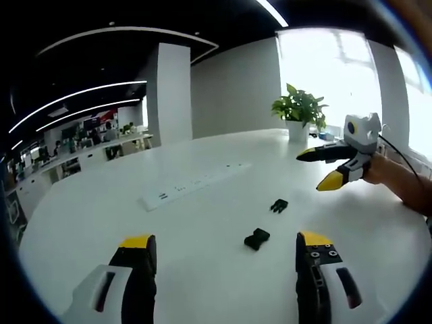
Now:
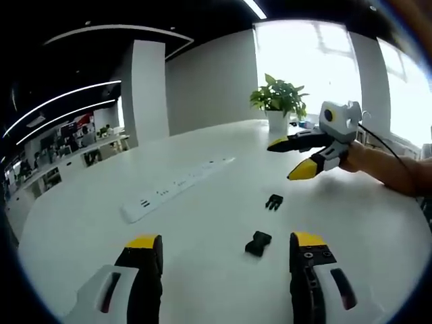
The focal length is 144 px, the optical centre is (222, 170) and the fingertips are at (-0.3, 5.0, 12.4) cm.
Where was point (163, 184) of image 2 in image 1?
[181, 182]
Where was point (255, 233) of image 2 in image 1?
[256, 229]
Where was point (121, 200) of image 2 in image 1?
[138, 193]
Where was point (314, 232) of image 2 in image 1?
[322, 233]
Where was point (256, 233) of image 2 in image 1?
[257, 230]
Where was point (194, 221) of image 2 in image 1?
[205, 216]
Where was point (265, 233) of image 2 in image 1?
[266, 232]
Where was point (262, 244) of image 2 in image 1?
[261, 240]
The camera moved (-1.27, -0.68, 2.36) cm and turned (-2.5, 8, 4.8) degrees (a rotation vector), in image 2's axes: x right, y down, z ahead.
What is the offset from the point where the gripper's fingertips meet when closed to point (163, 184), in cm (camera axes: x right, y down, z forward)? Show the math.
In image 1: (181, 182)
Lens distortion: small
Corrected for the turn = (181, 182) rotated by (2.5, -8, -4.8) degrees = (159, 181)
Disparity in x = 159 - 163 = -4 px, too small to triangulate
Depth ~ 28.5 cm
Right of the camera ~ -12.5 cm
Down from the camera ~ 3.1 cm
From the fingertips = (right, down, depth) - fingertips = (-12.5, 3.1, 28.5) - (-0.3, 5.0, 12.4) = (-12.2, -1.9, 16.1) cm
If I closed now, would that point be between the fingertips? no
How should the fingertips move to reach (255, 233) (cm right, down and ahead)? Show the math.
In image 1: (256, 229)
Lens distortion: too large to triangulate
Depth ~ 15.1 cm
Right of the camera ~ 3.8 cm
Down from the camera ~ 7.3 cm
From the fingertips = (right, down, depth) - fingertips = (3.8, 7.3, 15.1) - (-0.3, 5.0, 12.4) = (4.1, 2.3, 2.7) cm
If I closed now, would that point be between the fingertips? no
